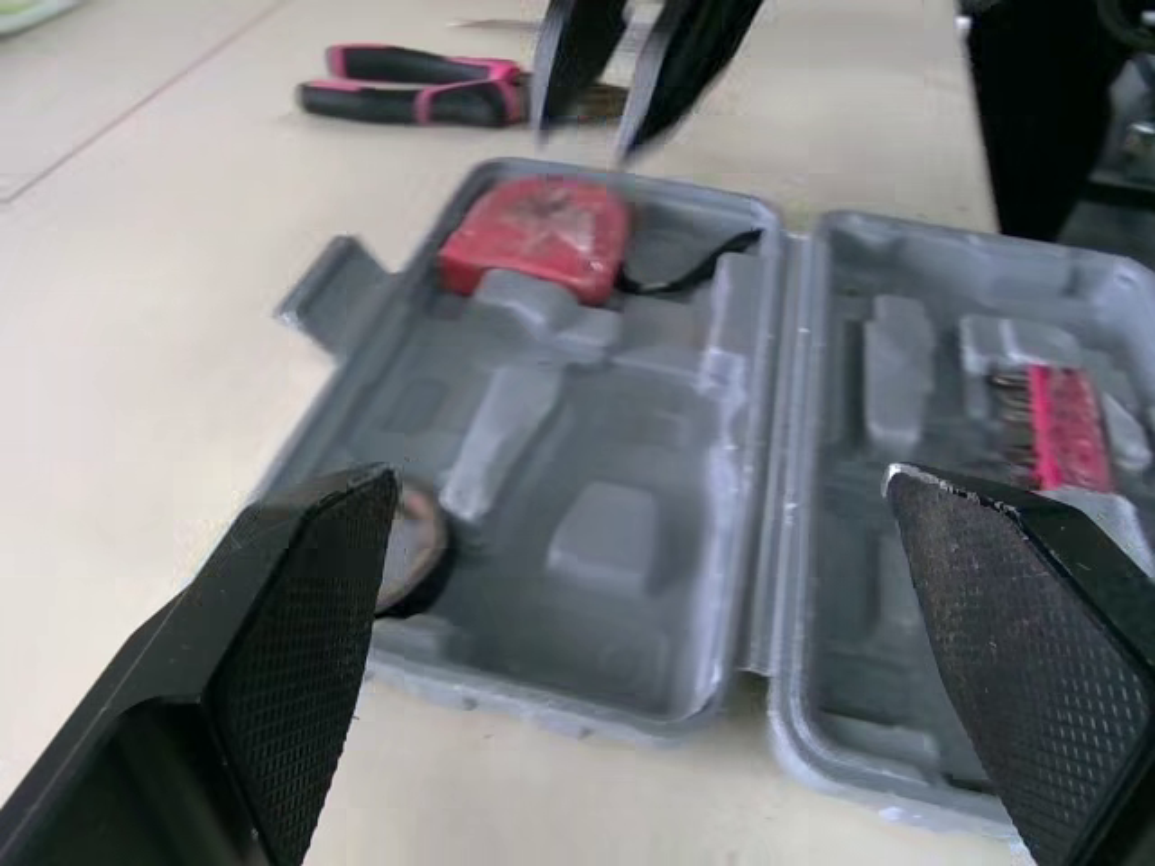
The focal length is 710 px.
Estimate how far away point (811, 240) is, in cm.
24.3
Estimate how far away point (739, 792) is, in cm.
14.7
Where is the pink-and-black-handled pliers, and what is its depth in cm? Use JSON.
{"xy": [405, 87], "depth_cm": 34.5}
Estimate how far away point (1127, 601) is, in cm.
6.2
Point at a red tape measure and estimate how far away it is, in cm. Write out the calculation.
Pixel: (536, 233)
Opposite edges: (455, 230), (624, 245)
Apparent span = √((624 - 455)² + (245 - 230)²) = 170 px
True span ≈ 6.0 cm
Distance from the camera = focal length · true span / apparent span = 710 · 6.0 / 170 = 25.1 cm
